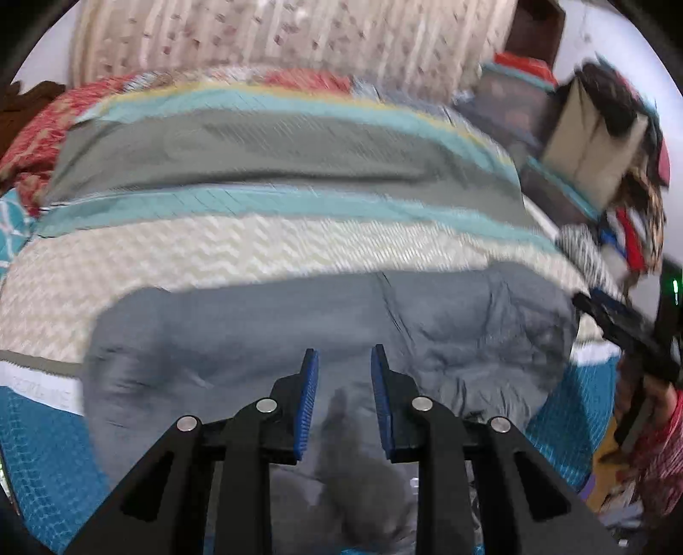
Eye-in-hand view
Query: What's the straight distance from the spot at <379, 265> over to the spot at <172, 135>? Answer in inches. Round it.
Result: 20 in
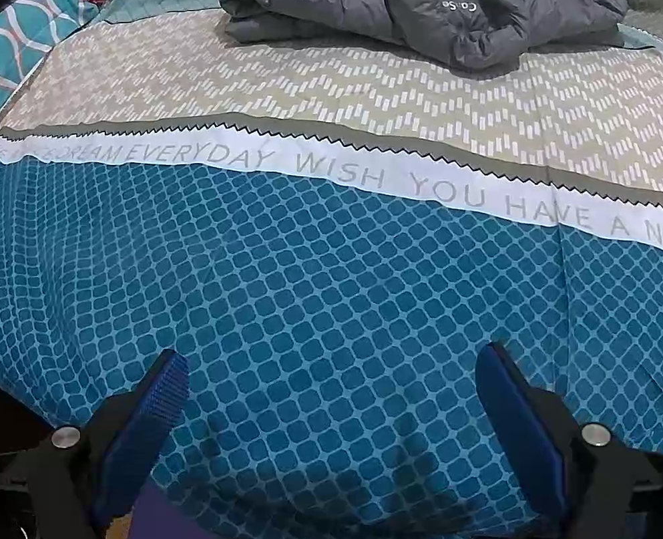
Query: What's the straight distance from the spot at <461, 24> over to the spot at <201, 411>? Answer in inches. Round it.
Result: 15 in
